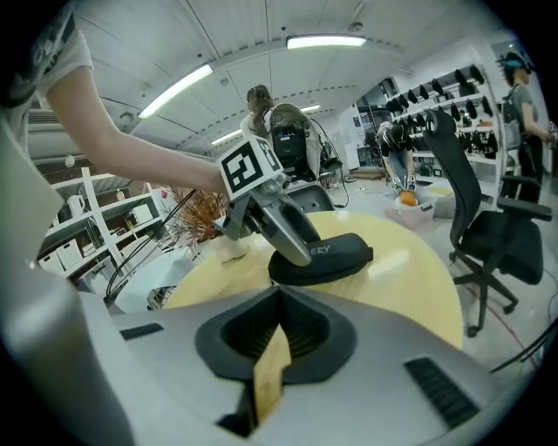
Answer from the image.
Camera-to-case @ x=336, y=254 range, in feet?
0.6 feet
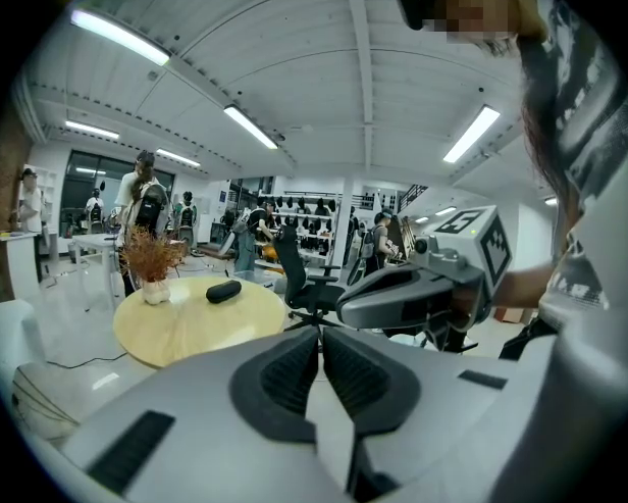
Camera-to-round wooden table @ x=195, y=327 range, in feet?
1.1 feet
